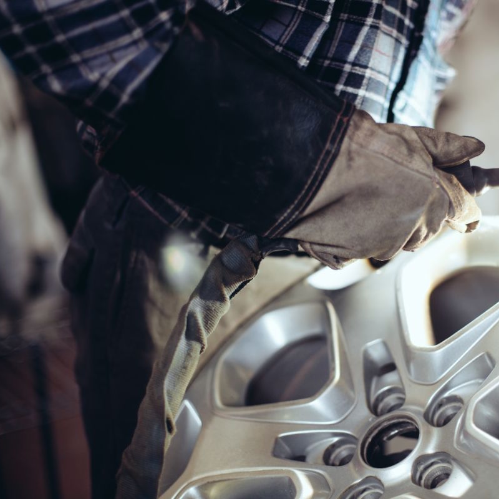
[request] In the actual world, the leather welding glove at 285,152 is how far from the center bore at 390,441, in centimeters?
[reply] Straight line: 35 cm.
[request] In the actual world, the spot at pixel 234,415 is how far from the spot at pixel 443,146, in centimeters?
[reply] Straight line: 37 cm.
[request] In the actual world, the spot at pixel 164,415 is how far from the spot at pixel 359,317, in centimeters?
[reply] Straight line: 26 cm.
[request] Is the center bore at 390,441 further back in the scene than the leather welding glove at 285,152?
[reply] Yes
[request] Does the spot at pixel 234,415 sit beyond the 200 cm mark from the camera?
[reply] No
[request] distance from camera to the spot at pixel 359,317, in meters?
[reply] Estimated at 1.06 m.
